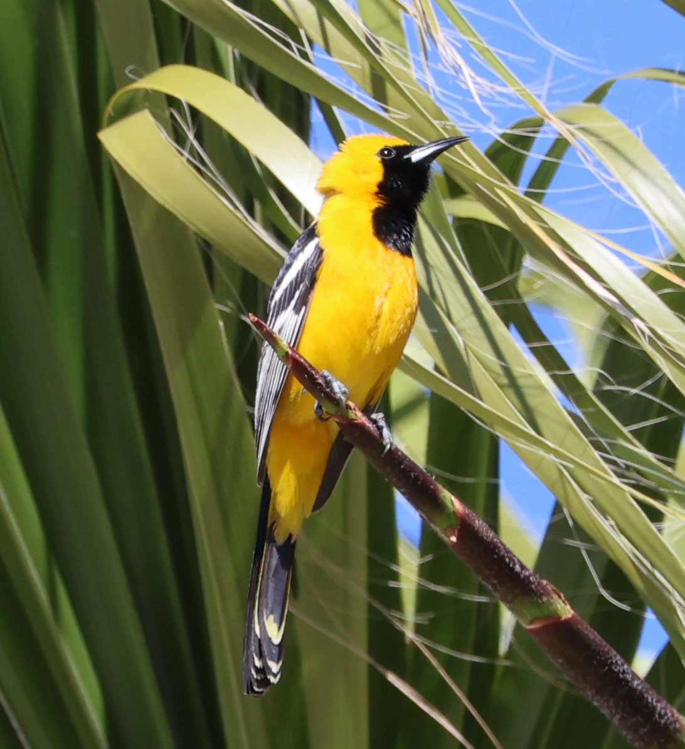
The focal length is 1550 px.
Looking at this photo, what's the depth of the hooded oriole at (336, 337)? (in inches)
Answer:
18.2 inches
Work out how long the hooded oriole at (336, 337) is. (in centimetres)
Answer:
17.5 centimetres
